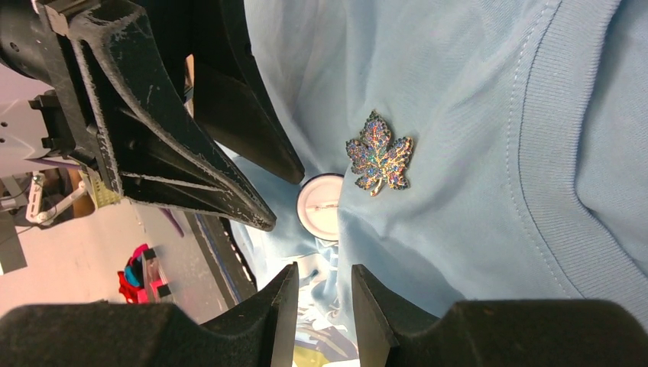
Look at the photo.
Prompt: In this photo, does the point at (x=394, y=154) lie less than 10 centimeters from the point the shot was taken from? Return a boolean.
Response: false

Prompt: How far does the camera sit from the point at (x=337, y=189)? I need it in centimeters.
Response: 18.6

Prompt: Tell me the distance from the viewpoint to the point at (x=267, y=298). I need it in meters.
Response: 0.097

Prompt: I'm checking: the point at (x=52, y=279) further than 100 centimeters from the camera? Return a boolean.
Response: true

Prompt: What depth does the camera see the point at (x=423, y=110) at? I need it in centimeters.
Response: 14.6

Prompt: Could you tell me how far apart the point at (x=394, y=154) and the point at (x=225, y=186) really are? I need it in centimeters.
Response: 8.4

